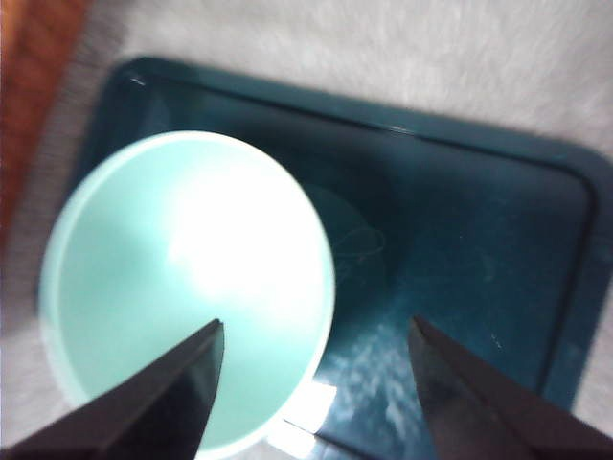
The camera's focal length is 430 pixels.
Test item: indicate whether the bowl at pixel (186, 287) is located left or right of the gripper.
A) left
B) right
A
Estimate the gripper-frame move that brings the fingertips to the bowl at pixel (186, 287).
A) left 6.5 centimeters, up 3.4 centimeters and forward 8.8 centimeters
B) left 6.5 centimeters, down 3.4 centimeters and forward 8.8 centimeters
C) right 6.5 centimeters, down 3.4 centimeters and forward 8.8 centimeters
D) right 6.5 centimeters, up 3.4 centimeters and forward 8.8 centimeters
B
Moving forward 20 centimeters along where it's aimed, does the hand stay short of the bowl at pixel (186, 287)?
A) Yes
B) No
B
